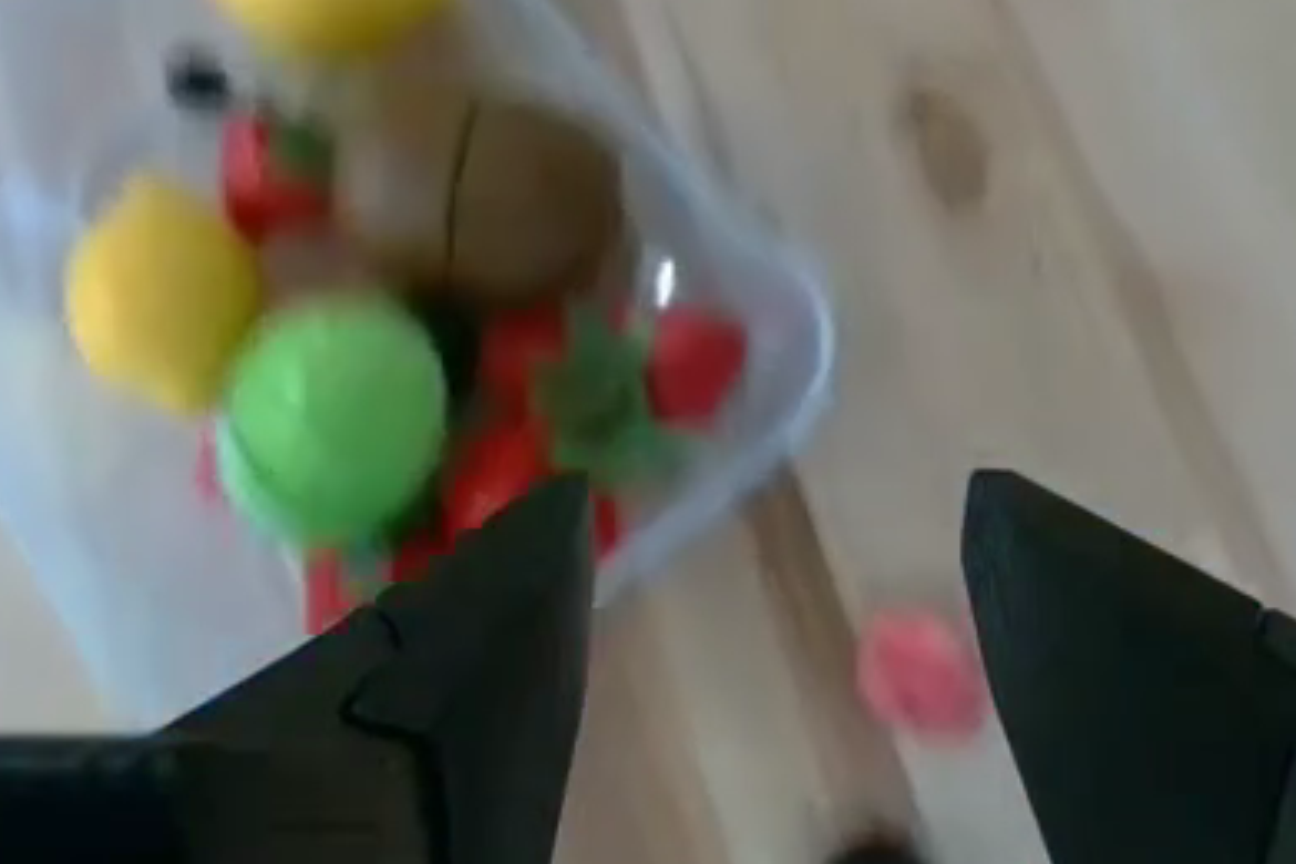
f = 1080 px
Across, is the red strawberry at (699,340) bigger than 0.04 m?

No

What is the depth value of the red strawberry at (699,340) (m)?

0.239 m

